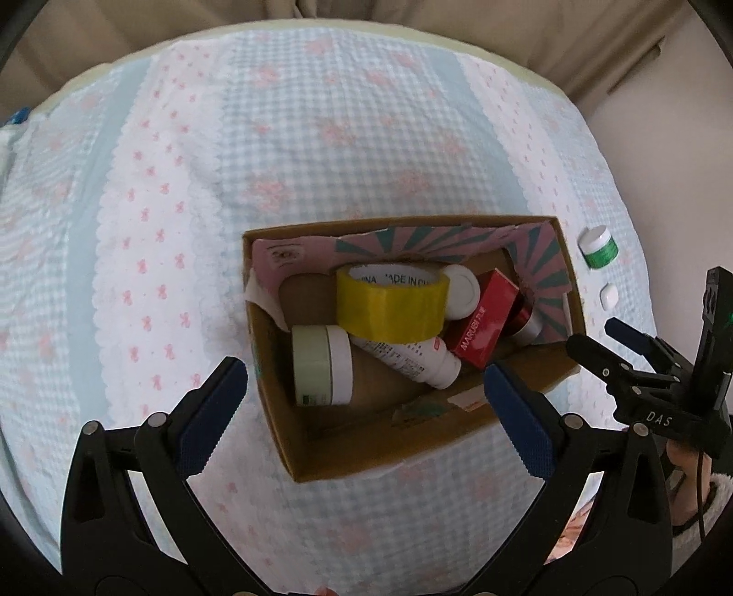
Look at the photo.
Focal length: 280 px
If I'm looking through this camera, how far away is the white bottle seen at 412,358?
Close to 23.0 cm.

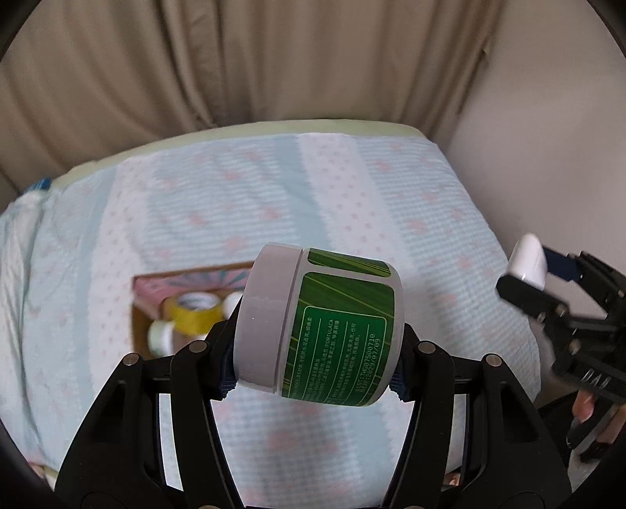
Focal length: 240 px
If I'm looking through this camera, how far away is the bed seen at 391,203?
Close to 59.0 cm.

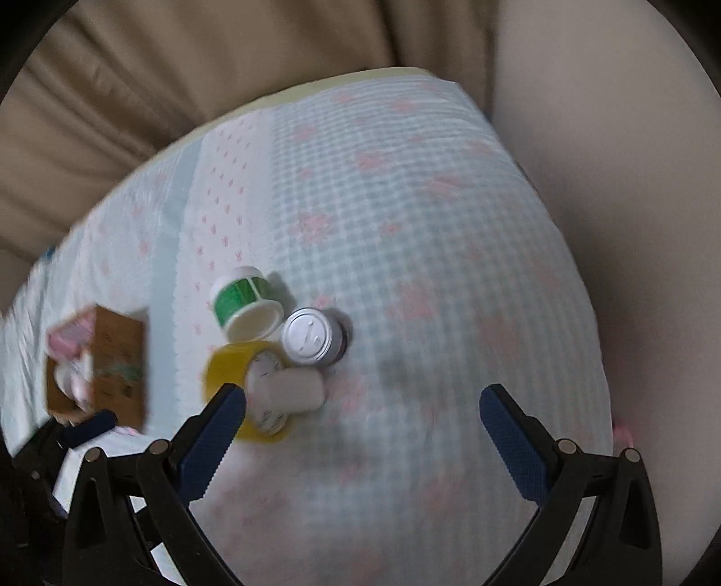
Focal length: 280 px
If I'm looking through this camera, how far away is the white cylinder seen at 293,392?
Close to 23.0 cm.

